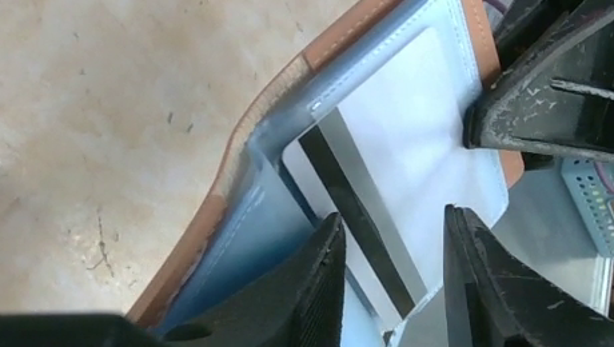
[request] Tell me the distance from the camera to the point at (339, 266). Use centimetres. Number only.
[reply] 12.6
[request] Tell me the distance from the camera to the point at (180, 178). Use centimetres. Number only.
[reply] 32.1
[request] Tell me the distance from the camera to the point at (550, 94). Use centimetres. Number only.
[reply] 18.1
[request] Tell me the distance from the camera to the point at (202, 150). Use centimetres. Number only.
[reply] 33.2
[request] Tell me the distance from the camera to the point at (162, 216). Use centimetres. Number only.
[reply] 31.1
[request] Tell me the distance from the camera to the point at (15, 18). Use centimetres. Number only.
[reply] 26.8
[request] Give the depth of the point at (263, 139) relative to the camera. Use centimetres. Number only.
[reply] 12.8
